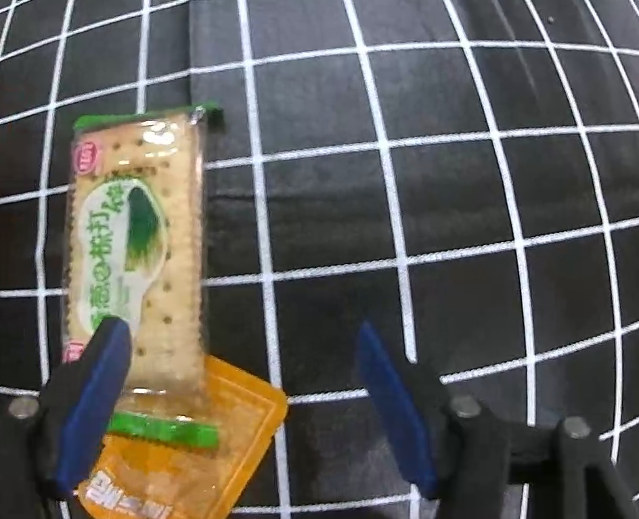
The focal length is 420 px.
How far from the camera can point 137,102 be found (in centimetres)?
17.3

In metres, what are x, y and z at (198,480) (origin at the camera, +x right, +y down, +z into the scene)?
(-0.044, 0.091, 0.146)

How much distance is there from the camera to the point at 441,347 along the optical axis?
16.1 centimetres

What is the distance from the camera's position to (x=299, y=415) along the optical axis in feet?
0.517

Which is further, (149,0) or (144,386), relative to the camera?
(149,0)

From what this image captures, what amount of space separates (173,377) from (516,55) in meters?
0.218

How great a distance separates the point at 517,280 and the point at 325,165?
0.097 metres

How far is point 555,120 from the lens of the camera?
0.567 ft

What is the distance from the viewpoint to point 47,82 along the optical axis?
175 millimetres

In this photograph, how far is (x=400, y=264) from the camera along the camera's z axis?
165 mm

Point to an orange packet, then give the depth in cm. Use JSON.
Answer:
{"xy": [187, 467], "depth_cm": 14.7}

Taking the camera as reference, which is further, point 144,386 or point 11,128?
point 11,128

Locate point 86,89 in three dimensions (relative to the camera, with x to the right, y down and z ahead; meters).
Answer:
(-0.117, -0.086, 0.174)

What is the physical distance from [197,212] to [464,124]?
0.402 feet

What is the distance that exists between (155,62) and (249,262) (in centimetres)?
11.1

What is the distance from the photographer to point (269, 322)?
16.2 cm

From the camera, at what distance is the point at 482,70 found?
0.576ft
